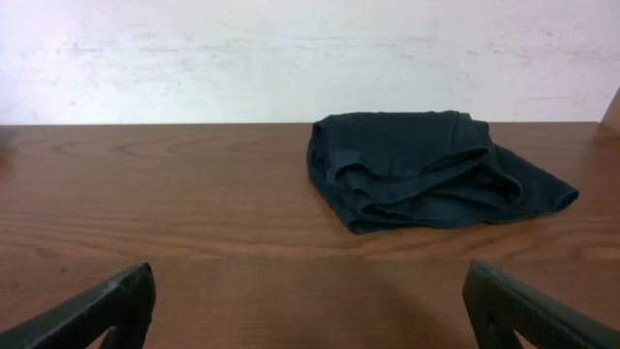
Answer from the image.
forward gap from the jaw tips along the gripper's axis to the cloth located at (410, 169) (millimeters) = 293
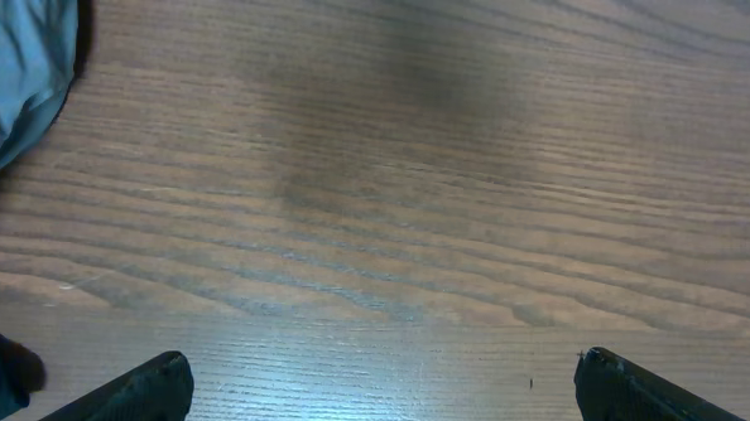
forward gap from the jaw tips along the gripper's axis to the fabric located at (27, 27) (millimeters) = 154
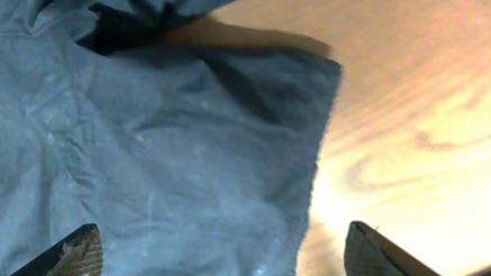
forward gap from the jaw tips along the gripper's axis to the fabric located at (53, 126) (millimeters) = 191
